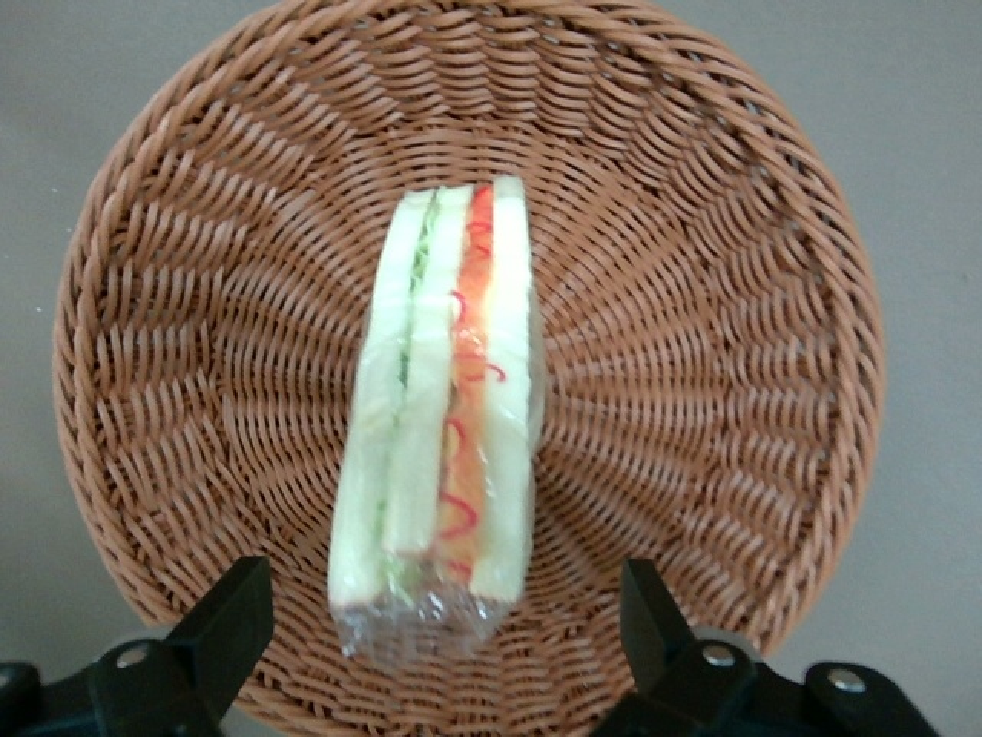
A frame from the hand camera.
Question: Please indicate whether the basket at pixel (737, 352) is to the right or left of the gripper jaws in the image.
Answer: right

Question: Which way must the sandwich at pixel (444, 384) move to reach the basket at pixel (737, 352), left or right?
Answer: right

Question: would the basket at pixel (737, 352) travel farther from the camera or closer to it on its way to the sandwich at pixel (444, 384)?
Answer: closer

